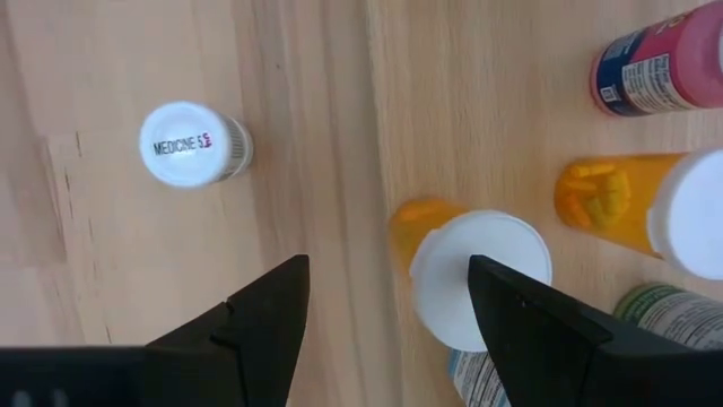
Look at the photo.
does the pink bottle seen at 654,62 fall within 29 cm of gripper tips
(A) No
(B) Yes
B

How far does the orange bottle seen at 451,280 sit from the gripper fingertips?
0.018 m.

